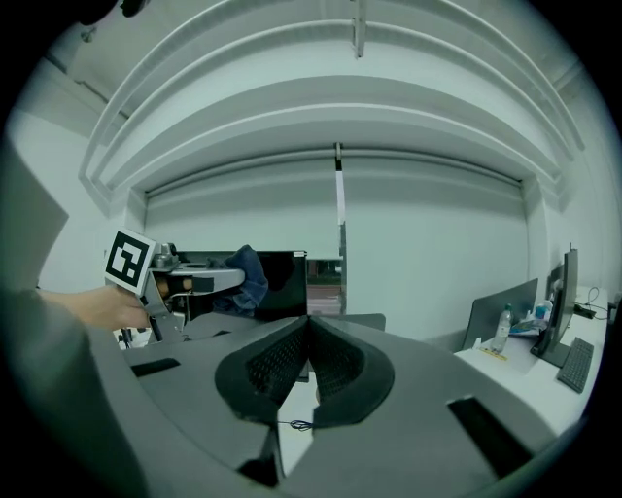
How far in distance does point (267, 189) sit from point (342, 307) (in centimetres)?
76.6

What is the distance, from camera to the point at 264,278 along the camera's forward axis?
9.18 inches

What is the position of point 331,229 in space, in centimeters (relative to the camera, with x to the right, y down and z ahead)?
(11.4, -8.6, 73.5)

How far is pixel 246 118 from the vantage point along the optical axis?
0.632 metres

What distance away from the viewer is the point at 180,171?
786 mm

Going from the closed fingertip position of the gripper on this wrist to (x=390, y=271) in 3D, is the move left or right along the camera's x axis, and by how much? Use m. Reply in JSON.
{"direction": "right", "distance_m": 0.420}

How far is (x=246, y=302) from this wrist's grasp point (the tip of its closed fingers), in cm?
13.4

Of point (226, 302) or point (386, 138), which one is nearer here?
point (226, 302)

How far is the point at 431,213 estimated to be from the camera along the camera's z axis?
2.190 feet

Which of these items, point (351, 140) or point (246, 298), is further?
point (351, 140)

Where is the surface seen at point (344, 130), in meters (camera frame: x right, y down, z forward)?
(0.173, -0.567, 0.604)

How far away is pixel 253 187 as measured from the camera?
799 millimetres

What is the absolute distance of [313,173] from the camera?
2.489ft

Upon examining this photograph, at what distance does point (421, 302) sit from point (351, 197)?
683 mm

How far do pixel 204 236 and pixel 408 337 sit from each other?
1.369m

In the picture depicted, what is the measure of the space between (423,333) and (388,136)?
109.7 centimetres

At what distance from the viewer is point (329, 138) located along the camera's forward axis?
66.4cm

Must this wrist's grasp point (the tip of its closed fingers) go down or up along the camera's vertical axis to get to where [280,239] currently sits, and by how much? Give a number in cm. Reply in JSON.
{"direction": "up", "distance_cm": 8.6}

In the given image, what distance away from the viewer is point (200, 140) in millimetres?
634

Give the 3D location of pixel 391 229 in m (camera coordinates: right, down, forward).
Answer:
(0.421, -0.088, 0.696)

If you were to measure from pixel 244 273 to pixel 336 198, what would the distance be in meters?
0.647

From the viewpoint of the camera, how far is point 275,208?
775 mm

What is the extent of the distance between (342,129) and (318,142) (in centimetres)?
15.0

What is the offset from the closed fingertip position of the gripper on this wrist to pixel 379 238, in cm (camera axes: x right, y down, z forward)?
(36.3, -9.0, 59.6)

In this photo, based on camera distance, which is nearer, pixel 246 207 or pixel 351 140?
pixel 351 140
